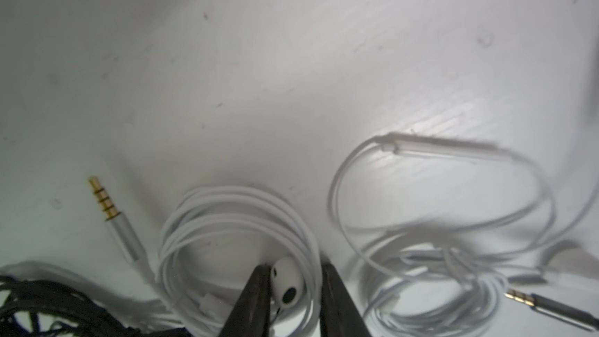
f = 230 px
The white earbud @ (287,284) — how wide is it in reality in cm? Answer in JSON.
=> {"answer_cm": 1.2}
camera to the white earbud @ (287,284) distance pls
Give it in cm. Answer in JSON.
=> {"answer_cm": 8.5}
